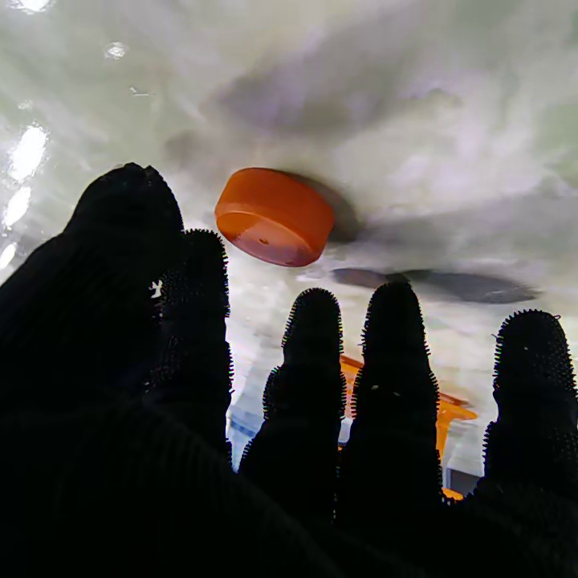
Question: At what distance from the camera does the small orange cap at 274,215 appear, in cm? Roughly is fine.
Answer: Looks like 12cm.

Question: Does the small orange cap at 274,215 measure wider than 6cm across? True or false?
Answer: False

